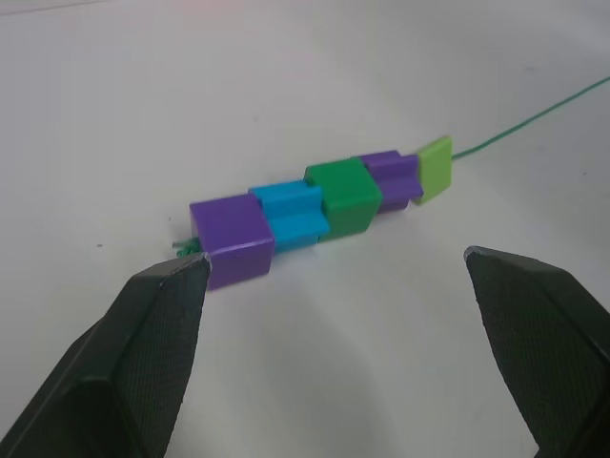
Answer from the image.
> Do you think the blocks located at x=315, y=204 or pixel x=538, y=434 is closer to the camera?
Pixel x=538, y=434.
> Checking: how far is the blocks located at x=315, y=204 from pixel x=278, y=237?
Approximately 26 millimetres.
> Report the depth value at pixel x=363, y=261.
Approximately 196 millimetres.
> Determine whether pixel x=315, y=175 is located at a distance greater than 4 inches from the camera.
Yes.
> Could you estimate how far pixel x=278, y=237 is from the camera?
Approximately 173 millimetres.
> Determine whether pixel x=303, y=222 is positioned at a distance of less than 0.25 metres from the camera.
Yes.
